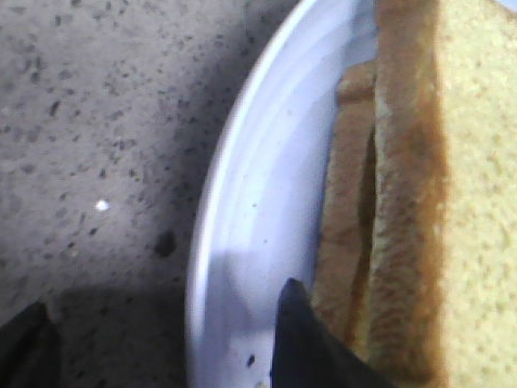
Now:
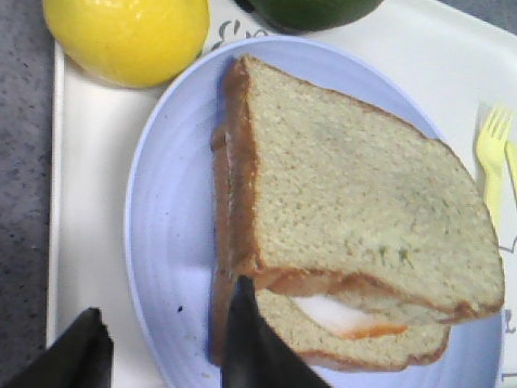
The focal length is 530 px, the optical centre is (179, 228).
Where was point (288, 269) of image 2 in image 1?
moved
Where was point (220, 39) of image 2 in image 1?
out of view
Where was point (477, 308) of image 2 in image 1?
out of view
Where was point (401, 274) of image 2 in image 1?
out of view
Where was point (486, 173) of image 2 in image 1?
out of view
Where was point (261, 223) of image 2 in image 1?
moved
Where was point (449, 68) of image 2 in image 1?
out of view
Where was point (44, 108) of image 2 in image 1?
out of view
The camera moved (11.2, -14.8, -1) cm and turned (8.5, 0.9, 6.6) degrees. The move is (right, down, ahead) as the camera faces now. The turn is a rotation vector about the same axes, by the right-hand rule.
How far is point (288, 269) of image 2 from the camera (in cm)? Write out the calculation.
Same point in image 1: it moved, so can't triangulate
Estimated depth ≈ 19.5 cm
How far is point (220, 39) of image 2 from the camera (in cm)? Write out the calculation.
Same point in image 1: out of view, so can't triangulate
Estimated depth ≈ 28.8 cm
